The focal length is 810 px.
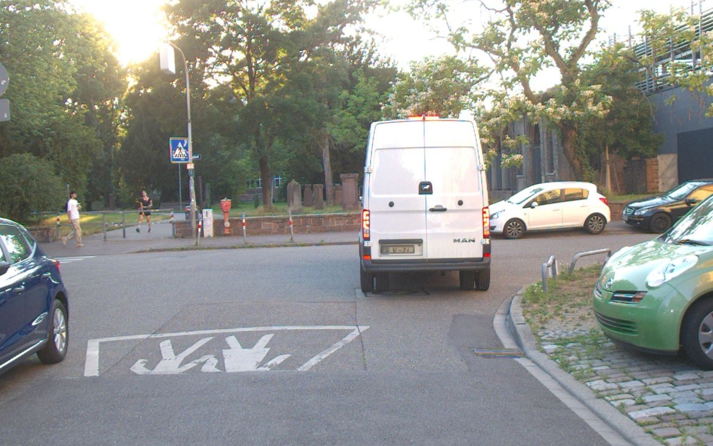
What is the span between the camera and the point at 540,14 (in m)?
23.2

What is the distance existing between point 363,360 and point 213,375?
1457mm

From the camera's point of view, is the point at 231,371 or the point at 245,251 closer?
the point at 231,371

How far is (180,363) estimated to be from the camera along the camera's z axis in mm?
7788

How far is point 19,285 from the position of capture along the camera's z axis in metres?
6.85

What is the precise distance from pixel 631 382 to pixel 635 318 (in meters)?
0.58

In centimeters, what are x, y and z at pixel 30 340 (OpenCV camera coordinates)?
(-277, 95, 691)

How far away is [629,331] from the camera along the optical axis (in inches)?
286

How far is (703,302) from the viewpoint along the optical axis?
695cm

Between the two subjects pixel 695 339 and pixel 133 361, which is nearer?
pixel 695 339

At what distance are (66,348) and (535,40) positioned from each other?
20.9 m

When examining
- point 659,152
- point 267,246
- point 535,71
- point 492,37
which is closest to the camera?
point 492,37

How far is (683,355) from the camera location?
264 inches

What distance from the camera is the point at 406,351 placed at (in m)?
8.29

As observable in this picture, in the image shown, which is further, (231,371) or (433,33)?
(433,33)

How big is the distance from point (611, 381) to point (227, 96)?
3948cm

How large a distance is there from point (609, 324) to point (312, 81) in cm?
3787

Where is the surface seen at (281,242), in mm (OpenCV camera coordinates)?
(-2405, 601, 25944)

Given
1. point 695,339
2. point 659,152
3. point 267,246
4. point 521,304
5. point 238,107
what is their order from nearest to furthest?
point 695,339
point 521,304
point 267,246
point 659,152
point 238,107

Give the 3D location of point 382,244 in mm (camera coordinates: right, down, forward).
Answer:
(380, 301, 11806)

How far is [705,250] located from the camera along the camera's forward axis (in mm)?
7145

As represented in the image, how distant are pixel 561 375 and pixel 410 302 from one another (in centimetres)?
466

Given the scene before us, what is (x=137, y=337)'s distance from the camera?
9.56 m
